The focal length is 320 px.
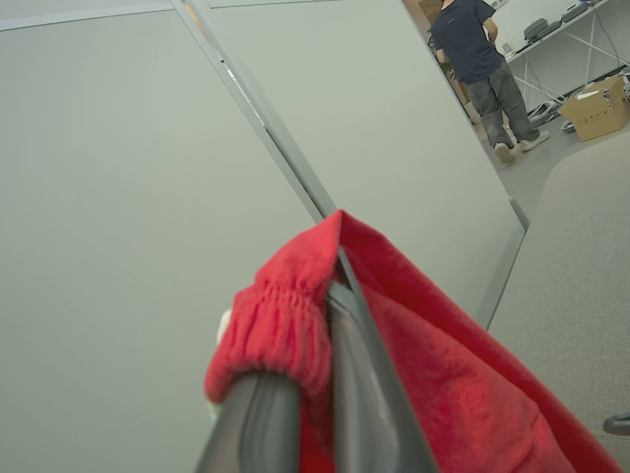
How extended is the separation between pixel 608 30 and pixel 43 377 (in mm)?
4107

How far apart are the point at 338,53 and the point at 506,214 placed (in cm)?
95.3

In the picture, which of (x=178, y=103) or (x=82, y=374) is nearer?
(x=82, y=374)

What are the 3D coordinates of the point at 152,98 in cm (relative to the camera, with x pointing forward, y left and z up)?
(57.6, 29.6, 25.4)

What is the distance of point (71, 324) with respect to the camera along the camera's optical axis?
0.424m

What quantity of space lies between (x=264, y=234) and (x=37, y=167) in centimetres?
38.2

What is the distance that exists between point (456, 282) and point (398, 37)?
921mm

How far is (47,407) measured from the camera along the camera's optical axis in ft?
1.265

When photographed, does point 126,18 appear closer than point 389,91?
Yes

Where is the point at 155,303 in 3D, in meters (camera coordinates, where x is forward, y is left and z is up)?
(0.501, 0.255, -0.107)

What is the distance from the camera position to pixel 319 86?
0.879 m

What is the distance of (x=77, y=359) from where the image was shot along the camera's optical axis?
0.418 metres

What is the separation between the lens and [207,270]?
0.567 metres

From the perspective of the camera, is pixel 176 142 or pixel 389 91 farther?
pixel 389 91

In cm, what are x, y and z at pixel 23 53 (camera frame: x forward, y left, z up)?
(45.9, 44.4, 28.1)

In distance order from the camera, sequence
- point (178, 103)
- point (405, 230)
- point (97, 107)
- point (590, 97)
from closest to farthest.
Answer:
1. point (97, 107)
2. point (178, 103)
3. point (405, 230)
4. point (590, 97)

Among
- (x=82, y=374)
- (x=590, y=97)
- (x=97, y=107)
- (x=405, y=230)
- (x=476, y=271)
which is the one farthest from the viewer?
(x=590, y=97)

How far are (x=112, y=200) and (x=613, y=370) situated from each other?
0.758 meters

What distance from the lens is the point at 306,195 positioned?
76.1cm

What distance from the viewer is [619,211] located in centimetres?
65.9

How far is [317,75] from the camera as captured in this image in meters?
0.883

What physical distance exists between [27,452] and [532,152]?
3.253 meters

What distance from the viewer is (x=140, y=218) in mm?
515
